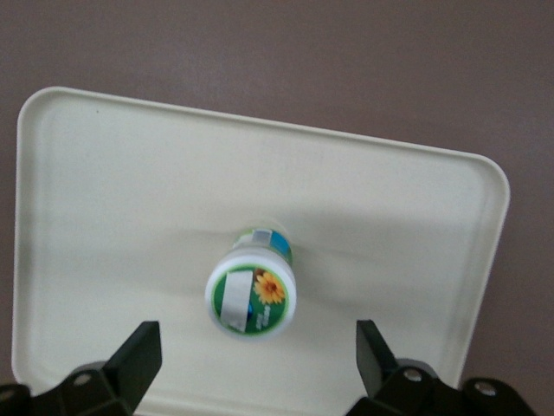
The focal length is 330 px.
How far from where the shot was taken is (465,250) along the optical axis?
27.4cm

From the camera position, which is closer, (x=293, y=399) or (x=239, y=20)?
(x=239, y=20)

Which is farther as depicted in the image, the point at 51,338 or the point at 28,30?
the point at 51,338

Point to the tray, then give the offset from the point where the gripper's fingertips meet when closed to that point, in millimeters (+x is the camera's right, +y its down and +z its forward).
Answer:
(105, 199), offset (-136, -61, 119)

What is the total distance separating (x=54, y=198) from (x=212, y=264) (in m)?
0.142

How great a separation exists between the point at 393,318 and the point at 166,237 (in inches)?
8.06

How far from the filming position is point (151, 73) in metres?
0.259

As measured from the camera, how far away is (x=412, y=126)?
26.1cm

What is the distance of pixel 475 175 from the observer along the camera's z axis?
26.4cm

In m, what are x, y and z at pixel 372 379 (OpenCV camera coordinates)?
(0.031, 0.058, 0.112)

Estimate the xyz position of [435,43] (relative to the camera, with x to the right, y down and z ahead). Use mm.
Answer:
(118, -125, 251)

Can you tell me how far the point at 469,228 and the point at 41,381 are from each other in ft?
1.310

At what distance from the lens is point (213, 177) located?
0.270 meters

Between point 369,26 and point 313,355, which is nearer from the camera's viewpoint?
point 369,26

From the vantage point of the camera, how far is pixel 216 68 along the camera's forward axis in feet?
0.844

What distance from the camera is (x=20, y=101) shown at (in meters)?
0.264

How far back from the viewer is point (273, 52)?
0.836ft

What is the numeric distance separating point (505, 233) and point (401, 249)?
0.285ft
